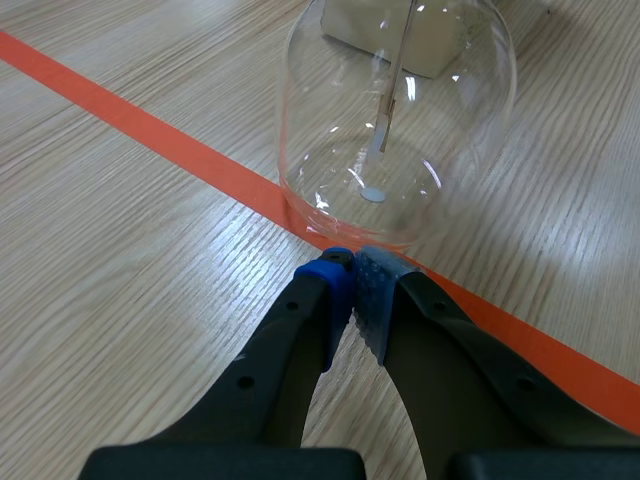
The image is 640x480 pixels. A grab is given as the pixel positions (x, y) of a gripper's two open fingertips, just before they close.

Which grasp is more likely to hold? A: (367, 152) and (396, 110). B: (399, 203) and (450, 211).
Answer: A

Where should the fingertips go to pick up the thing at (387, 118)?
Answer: [[354, 128], [406, 134]]

